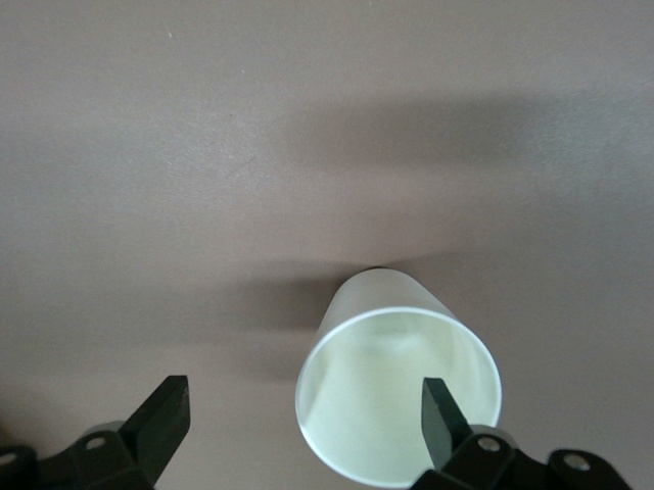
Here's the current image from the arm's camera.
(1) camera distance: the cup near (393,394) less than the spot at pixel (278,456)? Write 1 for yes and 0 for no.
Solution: 1
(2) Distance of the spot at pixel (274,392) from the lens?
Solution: Approximately 0.242m.
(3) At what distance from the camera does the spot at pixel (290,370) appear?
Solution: Depth: 0.238m.
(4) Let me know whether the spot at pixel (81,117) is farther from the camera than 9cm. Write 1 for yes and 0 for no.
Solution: 1
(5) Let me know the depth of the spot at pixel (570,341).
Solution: Roughly 0.227m from the viewpoint.
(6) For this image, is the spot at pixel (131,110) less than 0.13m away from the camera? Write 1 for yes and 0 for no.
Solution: 0
